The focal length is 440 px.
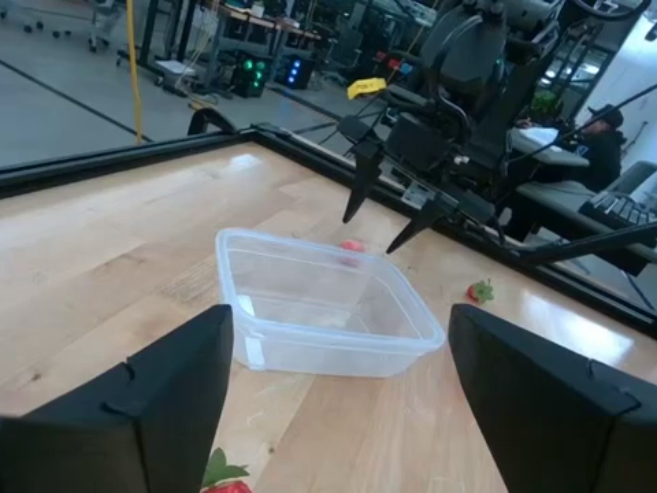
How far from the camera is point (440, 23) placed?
1.230 ft

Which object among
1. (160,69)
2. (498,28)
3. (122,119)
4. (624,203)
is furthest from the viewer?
(160,69)

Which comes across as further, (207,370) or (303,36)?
(303,36)

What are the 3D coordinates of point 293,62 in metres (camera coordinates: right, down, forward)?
(-0.335, -1.739, 4.179)

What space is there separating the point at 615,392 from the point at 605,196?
1.248 meters

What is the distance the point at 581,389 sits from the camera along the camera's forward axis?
0.066 metres

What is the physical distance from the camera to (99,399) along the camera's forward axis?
6.0 centimetres

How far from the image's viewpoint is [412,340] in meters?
0.326

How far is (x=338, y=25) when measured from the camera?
413.9cm

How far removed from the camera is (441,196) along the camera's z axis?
44.3 cm

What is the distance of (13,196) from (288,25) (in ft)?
12.912

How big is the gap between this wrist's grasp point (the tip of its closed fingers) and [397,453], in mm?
222

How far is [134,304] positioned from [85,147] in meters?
2.366

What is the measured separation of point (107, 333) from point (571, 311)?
2.020ft

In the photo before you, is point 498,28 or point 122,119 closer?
point 498,28

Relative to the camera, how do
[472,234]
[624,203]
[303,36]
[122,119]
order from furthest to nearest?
[303,36] → [122,119] → [624,203] → [472,234]

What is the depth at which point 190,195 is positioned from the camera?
503 mm

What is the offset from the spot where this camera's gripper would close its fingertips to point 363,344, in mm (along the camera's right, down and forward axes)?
(20, 48, 200)

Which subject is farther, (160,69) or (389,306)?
(160,69)

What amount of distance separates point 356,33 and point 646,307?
404.7cm

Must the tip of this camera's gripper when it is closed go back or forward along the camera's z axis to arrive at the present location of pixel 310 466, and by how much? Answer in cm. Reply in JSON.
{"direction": "forward", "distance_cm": 15.0}

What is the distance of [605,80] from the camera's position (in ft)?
12.905

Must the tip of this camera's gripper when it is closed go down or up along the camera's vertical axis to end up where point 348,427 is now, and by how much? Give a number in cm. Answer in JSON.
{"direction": "down", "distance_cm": 10.2}

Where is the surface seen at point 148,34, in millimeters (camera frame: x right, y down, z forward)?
(-1575, -1849, 3783)

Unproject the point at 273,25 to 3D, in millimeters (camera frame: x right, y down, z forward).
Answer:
(-480, -1899, 3785)

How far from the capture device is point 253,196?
1.874 feet

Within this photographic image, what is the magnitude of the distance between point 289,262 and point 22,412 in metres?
0.220
